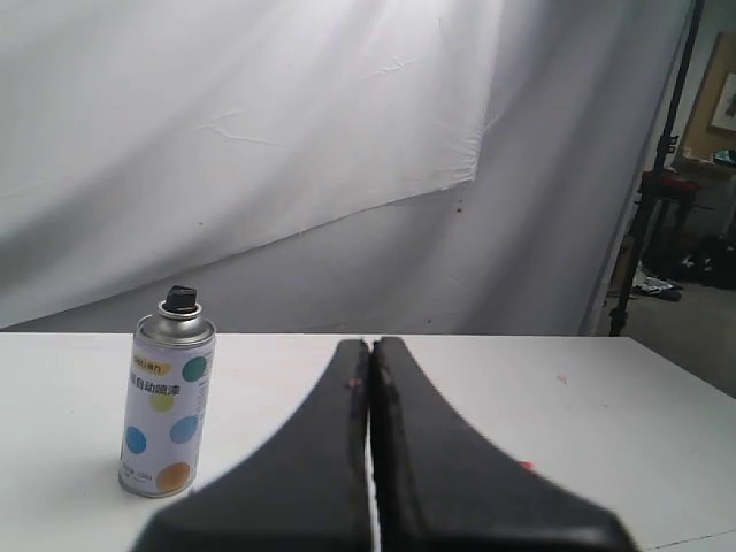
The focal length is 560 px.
point (x=623, y=248) range from camera: 1.368 meters.
point (x=683, y=374) z distance from camera: 0.904 meters.
the dark stand located at (x=651, y=190) range from camera: 1.304 meters.
